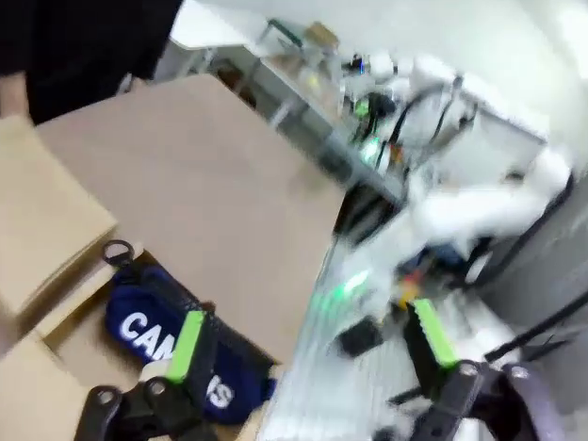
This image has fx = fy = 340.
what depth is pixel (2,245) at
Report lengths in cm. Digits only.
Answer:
26.0
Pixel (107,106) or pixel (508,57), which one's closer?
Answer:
pixel (107,106)
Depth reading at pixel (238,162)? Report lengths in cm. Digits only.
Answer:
77.1
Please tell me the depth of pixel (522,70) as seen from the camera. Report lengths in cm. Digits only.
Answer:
207.6
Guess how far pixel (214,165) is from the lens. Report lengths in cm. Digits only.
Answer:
70.8
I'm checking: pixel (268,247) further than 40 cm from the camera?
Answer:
yes
